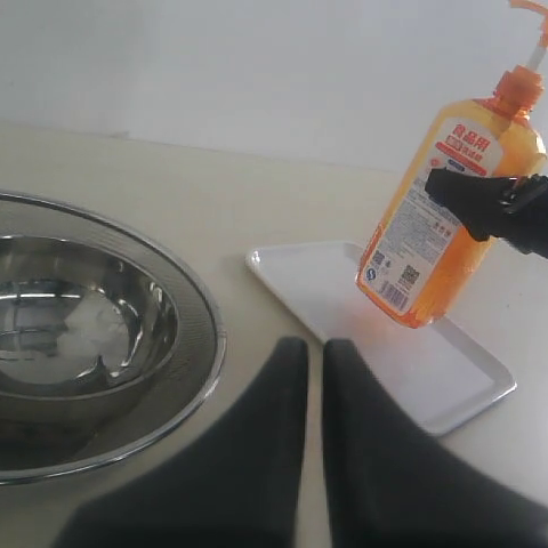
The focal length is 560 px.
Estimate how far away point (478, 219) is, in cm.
41.0
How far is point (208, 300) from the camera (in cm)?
34.2
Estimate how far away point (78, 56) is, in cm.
61.3
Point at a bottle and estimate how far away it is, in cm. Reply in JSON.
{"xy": [419, 259], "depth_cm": 44.6}
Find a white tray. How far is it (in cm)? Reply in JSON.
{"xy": [438, 376], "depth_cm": 51.4}
